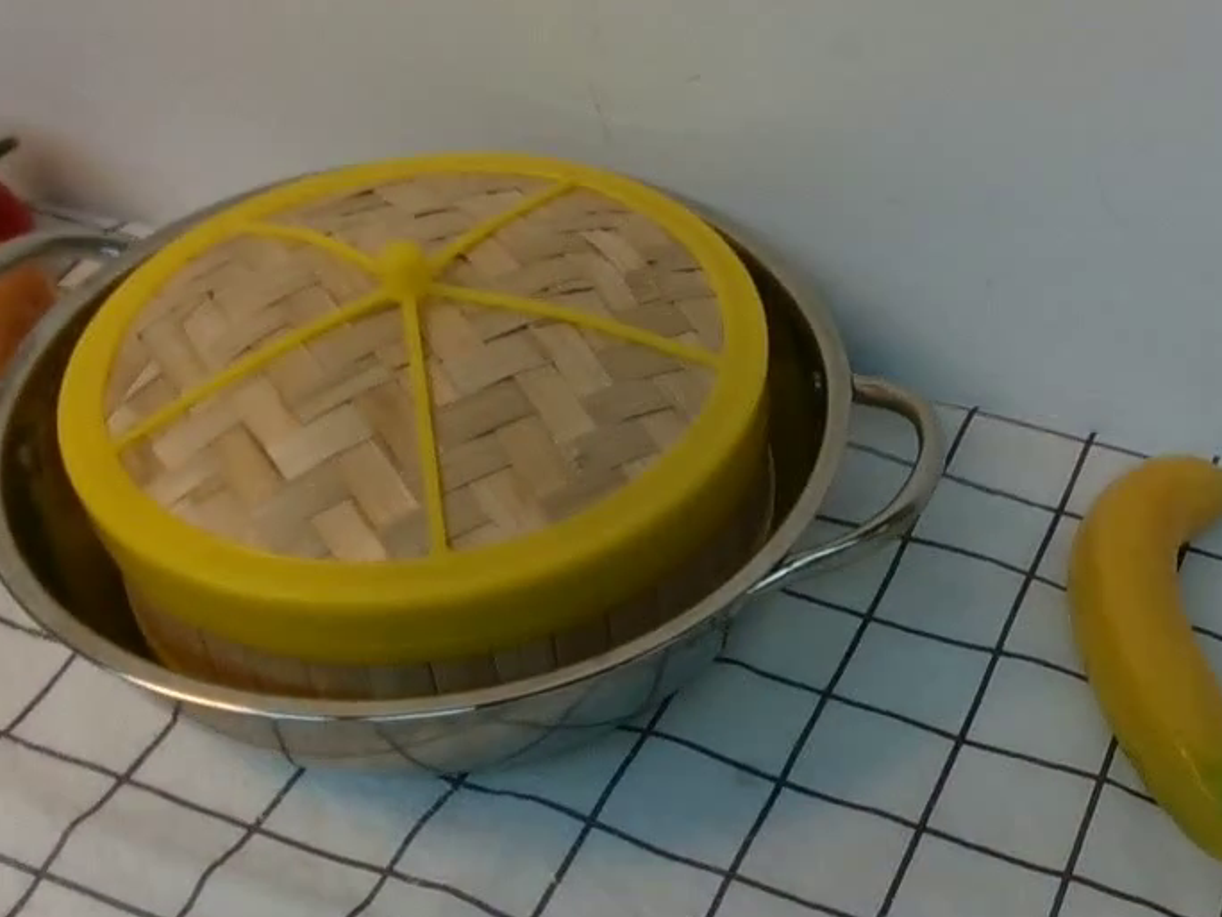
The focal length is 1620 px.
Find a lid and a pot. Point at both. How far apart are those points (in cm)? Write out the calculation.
Lid: at (408, 420), depth ≈ 48.1 cm
Pot: at (449, 733), depth ≈ 47.4 cm
Offset across the image ≈ 9.3 cm
Depth offset = 48.1 - 47.4 = 0.7 cm
Straight-line distance = √(offset across the image² + depth offset²) = √(9.3² + 0.7²) = 9.3 cm
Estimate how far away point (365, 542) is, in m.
0.461
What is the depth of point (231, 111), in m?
0.670
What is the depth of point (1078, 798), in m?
0.518
